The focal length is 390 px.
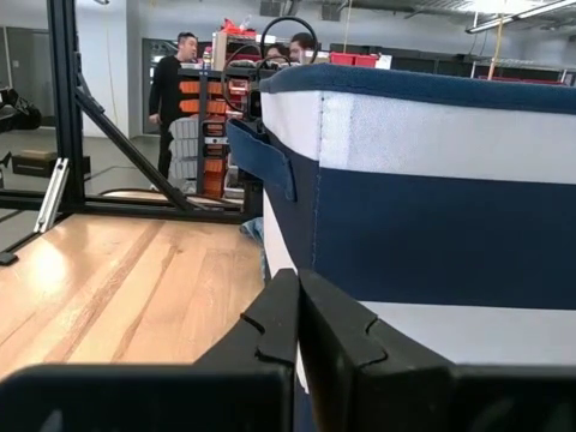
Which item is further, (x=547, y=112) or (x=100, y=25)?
(x=100, y=25)

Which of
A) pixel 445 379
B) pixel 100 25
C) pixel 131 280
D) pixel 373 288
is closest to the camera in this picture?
pixel 445 379

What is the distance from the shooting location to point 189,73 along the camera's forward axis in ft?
8.596

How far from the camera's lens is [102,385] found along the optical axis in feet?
0.111

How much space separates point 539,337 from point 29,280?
0.541 meters

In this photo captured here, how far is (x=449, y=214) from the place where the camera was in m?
0.197

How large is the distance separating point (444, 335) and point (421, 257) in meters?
0.041

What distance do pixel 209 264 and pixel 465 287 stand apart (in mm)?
431

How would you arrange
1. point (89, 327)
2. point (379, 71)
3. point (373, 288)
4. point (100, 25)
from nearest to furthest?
point (379, 71), point (373, 288), point (89, 327), point (100, 25)

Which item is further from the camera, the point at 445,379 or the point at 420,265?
the point at 420,265

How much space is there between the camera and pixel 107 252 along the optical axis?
1.905 ft

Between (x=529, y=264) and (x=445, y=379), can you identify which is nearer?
(x=445, y=379)

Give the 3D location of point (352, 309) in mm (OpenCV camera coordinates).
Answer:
(13, 19, 79)

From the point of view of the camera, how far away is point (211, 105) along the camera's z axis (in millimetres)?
2587

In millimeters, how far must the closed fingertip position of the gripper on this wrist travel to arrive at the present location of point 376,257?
100

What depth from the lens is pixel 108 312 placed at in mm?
434

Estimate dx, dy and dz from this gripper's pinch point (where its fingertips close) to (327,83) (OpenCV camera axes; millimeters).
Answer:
(16, -78, 64)

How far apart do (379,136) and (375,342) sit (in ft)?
0.433

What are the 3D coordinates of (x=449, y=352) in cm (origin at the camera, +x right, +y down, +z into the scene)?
(8.3, 7.0, 20.6)

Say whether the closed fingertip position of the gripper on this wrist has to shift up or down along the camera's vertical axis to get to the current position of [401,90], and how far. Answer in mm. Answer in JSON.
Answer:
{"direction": "up", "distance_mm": 73}

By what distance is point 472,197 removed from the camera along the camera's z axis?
19.4 cm

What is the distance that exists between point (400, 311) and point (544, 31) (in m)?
4.876

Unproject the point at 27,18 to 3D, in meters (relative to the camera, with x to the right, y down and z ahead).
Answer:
(-2.997, -2.272, 4.206)

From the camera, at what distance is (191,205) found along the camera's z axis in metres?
0.768

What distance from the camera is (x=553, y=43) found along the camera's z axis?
401.7cm

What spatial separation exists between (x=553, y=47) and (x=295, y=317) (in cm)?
500.7

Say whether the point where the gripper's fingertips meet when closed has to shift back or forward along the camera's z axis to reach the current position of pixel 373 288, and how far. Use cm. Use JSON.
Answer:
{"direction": "forward", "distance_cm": 9.2}
